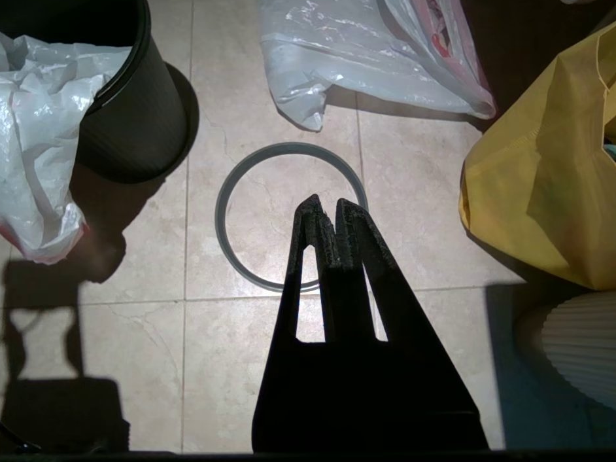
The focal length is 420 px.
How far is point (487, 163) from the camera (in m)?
0.603
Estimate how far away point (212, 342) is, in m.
0.650
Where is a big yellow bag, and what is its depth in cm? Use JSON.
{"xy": [553, 207], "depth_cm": 52.7}
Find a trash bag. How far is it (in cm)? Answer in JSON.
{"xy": [382, 44], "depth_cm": 69.2}
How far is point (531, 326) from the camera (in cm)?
59.8
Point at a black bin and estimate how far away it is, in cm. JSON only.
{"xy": [132, 132], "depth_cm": 56.7}
